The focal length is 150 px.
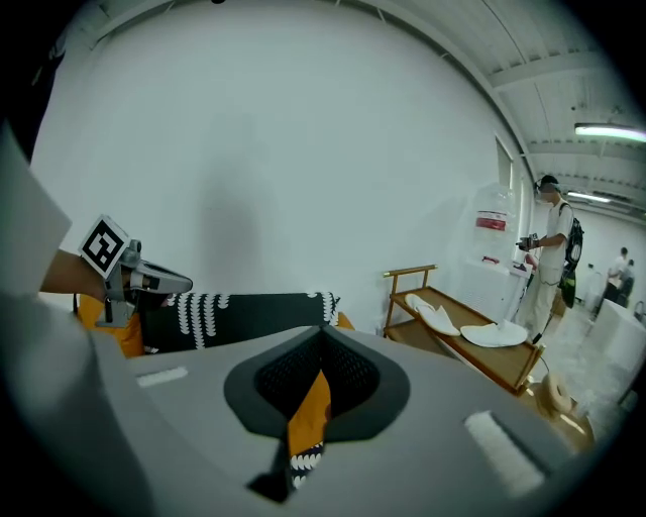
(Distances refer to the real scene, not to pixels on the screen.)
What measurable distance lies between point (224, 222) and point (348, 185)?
545 mm

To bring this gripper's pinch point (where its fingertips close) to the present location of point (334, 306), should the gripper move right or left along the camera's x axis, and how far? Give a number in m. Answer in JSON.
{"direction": "right", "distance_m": 0.062}

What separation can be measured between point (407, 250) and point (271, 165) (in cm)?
80.7

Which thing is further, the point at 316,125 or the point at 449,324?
the point at 316,125

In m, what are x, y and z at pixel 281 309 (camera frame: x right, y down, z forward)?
(-0.180, 0.245, 0.625)

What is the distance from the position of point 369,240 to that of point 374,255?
0.286ft

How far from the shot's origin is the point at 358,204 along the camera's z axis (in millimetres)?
669

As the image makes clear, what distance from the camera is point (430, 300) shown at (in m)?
0.64

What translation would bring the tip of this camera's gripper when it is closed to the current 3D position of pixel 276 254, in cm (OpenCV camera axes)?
(-19.0, -4.4, 52.4)

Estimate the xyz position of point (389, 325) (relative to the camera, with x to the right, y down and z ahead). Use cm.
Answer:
(37.4, 41.1, 77.3)

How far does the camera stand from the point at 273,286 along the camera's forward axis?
657 millimetres

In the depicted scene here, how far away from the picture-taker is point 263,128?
493mm

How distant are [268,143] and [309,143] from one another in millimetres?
164

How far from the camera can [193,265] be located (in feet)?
1.78

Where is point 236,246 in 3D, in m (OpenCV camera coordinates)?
(-0.353, -0.024, 0.580)

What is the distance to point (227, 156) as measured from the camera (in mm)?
486

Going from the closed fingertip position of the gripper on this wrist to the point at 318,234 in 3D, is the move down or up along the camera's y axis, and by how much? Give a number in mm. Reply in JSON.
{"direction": "up", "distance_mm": 131}

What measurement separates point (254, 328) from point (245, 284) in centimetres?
19.6

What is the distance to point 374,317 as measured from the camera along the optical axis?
85.8 centimetres

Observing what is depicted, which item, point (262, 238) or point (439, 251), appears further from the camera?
point (439, 251)

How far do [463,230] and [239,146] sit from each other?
150.0cm

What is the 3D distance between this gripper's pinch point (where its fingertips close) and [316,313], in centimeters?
59.2

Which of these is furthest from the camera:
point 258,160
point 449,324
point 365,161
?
point 365,161

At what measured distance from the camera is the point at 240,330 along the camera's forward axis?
1.844 ft

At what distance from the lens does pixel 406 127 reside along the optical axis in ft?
2.06

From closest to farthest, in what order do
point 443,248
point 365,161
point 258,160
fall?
point 258,160
point 365,161
point 443,248

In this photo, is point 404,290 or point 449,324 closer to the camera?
point 449,324
